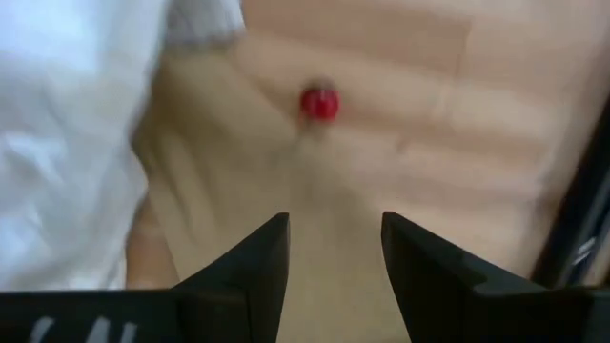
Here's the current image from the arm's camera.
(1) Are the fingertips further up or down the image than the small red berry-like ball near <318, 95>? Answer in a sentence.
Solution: The fingertips are further down in the image.
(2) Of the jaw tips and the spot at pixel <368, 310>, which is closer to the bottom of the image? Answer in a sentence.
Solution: The spot at pixel <368, 310> is nearer the bottom of the image than the jaw tips.
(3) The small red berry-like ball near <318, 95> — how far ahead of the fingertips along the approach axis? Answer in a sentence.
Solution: The approach-axis offset between the TCP and the small red berry-like ball near <318, 95> is 3.6 in.
